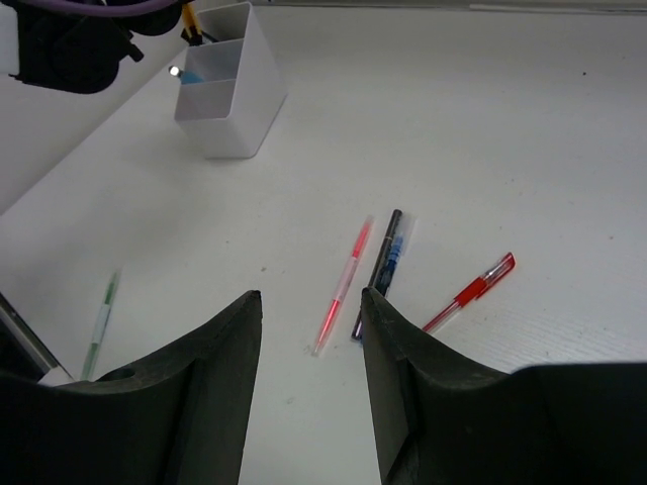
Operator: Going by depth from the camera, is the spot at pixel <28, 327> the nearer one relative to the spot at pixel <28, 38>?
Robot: nope
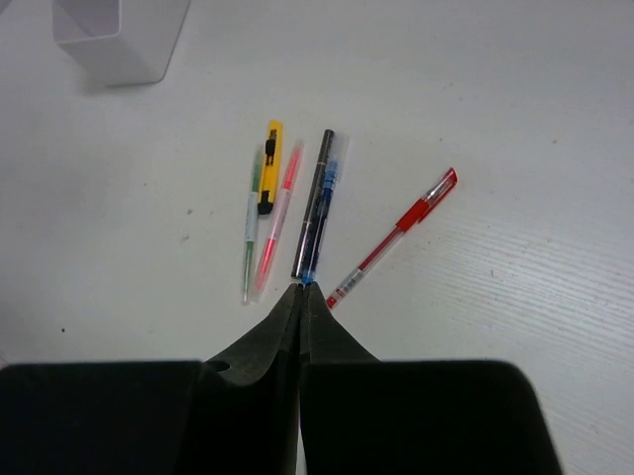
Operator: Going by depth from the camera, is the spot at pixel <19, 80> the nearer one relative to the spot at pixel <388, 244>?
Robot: nope
